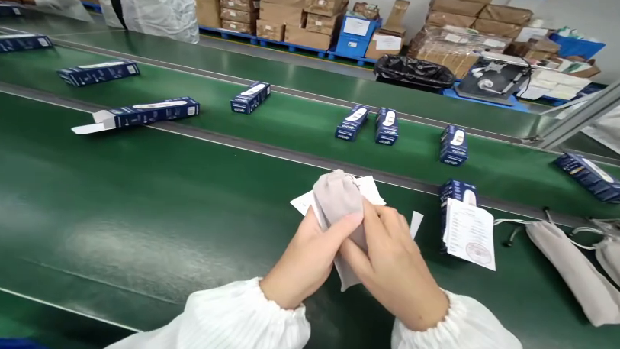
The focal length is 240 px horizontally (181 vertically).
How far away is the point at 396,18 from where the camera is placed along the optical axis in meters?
2.860

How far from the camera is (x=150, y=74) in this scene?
0.748 meters

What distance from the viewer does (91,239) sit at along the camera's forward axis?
370 millimetres

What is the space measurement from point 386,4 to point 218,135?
4.039m

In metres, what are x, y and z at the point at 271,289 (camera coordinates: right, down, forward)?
(-0.034, 0.136, 0.256)

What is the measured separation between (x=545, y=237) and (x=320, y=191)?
425mm

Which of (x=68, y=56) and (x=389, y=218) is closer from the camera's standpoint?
(x=389, y=218)

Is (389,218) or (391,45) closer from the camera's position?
(389,218)

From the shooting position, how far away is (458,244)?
1.221 ft

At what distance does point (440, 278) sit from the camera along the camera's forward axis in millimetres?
424

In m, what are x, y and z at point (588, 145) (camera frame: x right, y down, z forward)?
(1.062, -0.143, 0.837)

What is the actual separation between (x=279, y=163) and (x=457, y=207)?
1.114 feet

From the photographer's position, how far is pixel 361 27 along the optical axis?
256.9cm

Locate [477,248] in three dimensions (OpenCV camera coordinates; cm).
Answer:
(24.6, 14.0, 37.1)

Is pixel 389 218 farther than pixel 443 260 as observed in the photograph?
No

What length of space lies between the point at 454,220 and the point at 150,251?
0.447 meters

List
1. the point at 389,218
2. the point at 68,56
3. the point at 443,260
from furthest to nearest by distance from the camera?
the point at 68,56 > the point at 443,260 > the point at 389,218

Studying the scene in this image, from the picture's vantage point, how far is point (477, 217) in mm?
409

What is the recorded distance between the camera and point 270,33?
2845 mm

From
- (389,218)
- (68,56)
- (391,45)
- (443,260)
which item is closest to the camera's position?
(389,218)

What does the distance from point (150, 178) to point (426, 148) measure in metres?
0.625

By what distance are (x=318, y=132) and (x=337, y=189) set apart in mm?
371

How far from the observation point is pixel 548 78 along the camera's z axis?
9.401 feet
